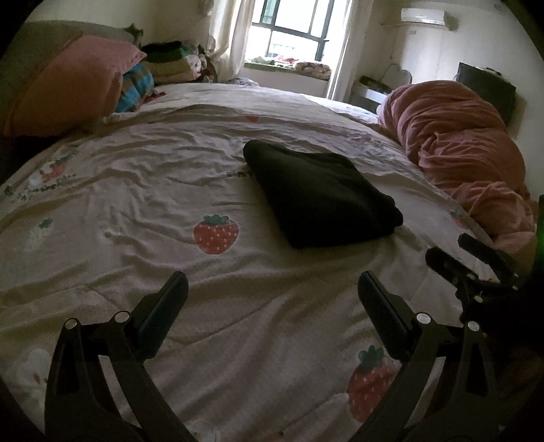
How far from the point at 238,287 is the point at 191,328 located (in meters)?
0.06

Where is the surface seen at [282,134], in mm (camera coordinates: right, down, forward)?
(31, -234, 564)

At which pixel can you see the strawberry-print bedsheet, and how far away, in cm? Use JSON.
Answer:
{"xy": [135, 211], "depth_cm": 25.5}

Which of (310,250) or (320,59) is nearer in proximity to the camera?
(310,250)

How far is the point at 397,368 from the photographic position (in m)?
0.13

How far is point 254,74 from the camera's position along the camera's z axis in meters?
2.32

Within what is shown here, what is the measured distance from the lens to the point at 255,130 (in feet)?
1.84

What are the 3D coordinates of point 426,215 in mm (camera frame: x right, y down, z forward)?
(347, -2, 376)

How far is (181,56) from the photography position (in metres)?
1.21

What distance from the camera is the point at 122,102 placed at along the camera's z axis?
18.54 inches

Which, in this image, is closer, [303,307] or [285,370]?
[285,370]

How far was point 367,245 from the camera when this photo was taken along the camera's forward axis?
0.27 m

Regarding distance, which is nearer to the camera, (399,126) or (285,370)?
(285,370)

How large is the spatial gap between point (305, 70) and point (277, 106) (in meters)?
2.15

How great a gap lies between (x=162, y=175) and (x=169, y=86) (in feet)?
4.29

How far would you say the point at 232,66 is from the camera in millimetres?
1977

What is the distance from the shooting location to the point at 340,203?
0.25 meters

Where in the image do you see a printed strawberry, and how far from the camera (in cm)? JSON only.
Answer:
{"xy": [215, 233], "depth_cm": 25.1}

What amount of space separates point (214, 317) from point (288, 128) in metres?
0.59
